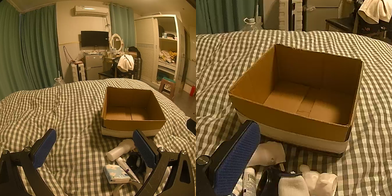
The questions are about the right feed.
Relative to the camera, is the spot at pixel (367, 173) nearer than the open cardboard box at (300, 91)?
yes
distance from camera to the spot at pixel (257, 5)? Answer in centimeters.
Its depth is about 222.2 cm.
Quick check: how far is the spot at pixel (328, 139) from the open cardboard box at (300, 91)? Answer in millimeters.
Around 195 mm, point to point.
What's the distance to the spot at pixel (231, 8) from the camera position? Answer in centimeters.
It's roughly 219.8 cm from the lens.
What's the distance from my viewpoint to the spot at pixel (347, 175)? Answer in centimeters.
Around 29.3 cm.
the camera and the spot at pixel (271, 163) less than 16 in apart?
yes
